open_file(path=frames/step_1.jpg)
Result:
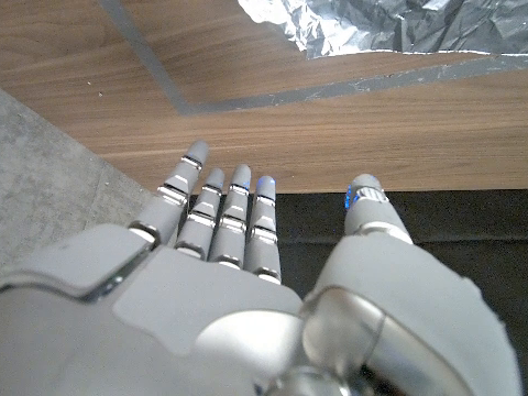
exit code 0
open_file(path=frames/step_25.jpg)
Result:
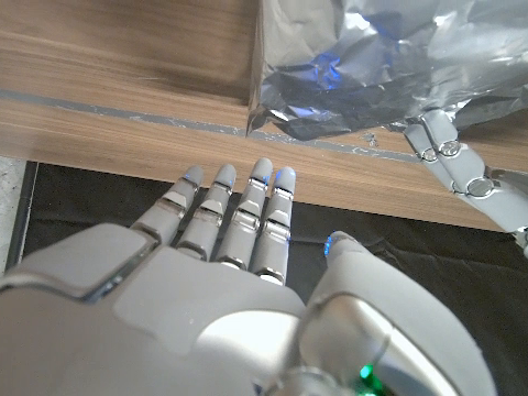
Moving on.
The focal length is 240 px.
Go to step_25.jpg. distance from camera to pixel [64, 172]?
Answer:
506 millimeters
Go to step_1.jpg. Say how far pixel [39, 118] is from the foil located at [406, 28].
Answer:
455 millimeters
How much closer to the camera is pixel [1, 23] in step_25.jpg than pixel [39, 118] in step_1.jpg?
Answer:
164 millimeters
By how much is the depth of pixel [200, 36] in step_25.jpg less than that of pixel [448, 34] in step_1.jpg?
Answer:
46 millimeters
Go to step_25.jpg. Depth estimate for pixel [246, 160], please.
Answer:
361 millimeters
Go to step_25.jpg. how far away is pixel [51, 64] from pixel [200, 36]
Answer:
146 millimeters
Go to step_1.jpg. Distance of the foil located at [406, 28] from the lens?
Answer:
210 millimeters
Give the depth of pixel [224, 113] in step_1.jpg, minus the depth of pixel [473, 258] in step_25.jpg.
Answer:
-300 millimeters
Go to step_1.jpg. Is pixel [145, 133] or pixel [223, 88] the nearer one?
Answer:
Pixel [223, 88]
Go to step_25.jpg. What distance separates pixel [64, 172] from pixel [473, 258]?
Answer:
951 millimeters
